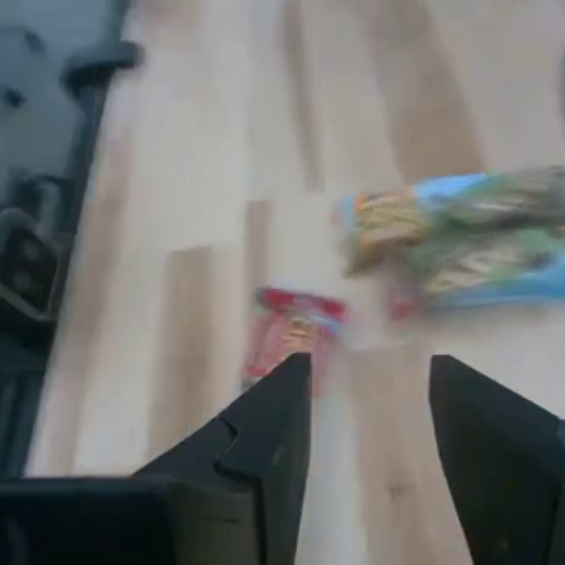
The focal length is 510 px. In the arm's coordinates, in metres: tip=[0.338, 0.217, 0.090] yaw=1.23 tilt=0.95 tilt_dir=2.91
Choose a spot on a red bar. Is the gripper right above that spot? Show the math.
Red bar: pixel (289, 333)
Where the gripper would land: (388, 482)
Gap right in the picture ≈ -0.038 m
Gap up in the picture ≈ 0.060 m
Picture right, in the arm's axes = (cos(yaw), sin(yaw)) = (cos(1.23), sin(1.23)) = (0.334, 0.942)
Picture up, in the arm's axes = (-sin(yaw), cos(yaw)) = (-0.942, 0.334)
Move = gap right · picture right + gap up · picture up = -0.038 · (0.334, 0.942) + 0.060 · (-0.942, 0.334) = (-0.069, -0.016) m
New position = tip + move = (0.338, 0.217) + (-0.069, -0.016) = (0.269, 0.201) m
Length of the move = √((-0.069)² + (-0.016)²) = 0.071 m
Lined up (within 0.02 m)? 0.071 ≥ 0.02, so no
